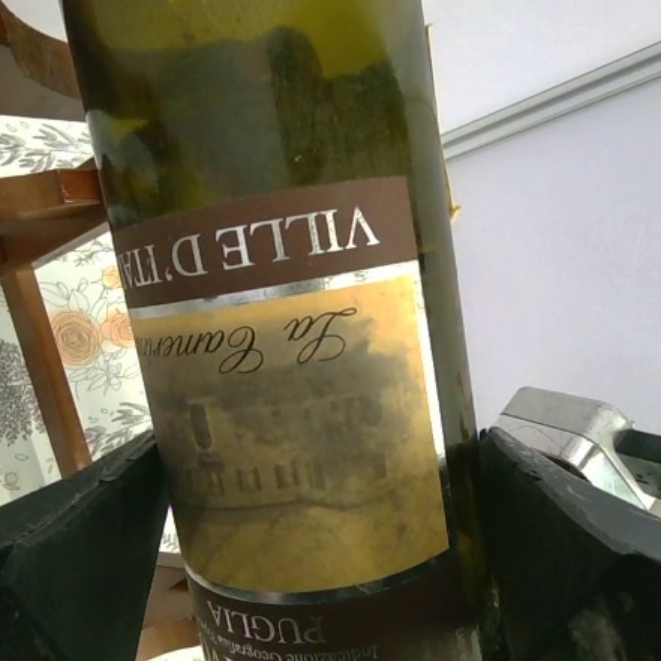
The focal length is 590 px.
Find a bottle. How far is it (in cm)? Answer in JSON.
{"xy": [267, 141], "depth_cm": 9.6}
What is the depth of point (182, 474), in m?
0.118
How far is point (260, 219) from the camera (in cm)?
9.9
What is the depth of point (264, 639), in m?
0.116
